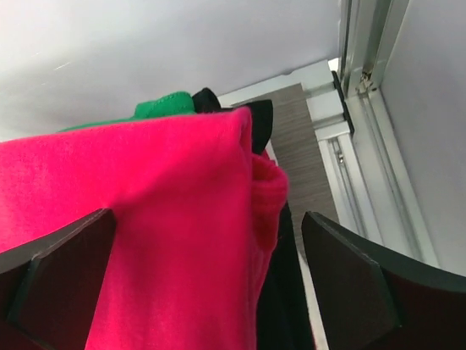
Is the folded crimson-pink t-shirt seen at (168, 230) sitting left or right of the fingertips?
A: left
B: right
A
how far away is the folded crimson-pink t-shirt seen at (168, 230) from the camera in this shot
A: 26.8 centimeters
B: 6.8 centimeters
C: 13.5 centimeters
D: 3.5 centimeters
C
